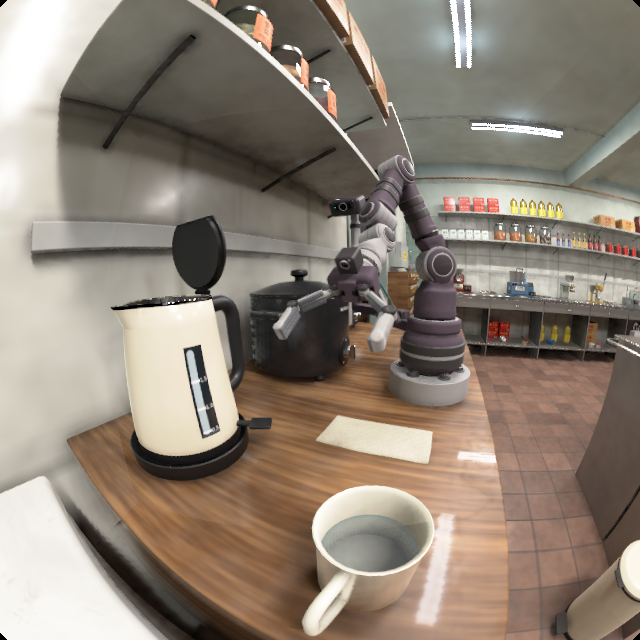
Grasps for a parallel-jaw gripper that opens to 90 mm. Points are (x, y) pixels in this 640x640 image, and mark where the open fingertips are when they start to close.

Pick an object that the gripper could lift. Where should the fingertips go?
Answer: [[304, 562], [433, 555]]

